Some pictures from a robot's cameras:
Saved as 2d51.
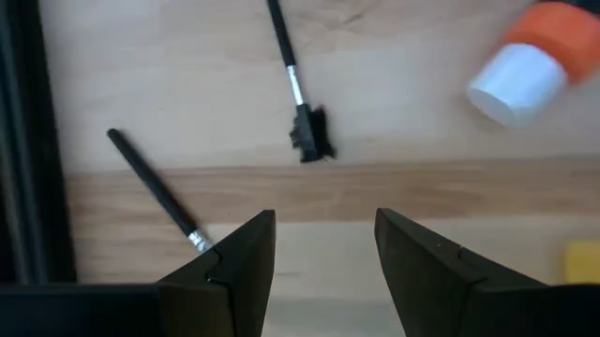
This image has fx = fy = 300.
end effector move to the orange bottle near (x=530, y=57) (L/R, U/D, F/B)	right: 0.074m / up: 0.057m / forward: 0.022m
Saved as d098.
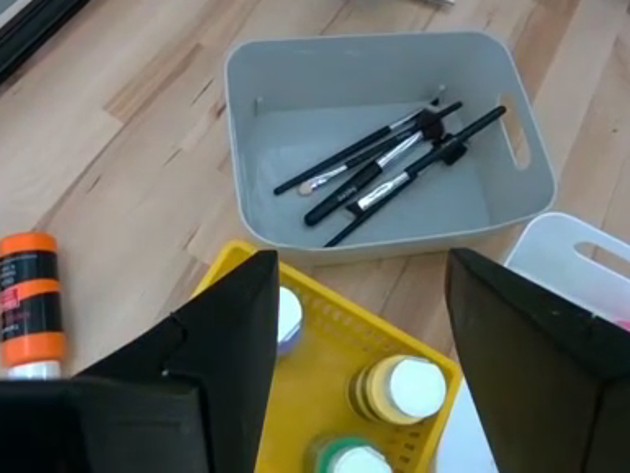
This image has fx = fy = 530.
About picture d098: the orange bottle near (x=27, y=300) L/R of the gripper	left
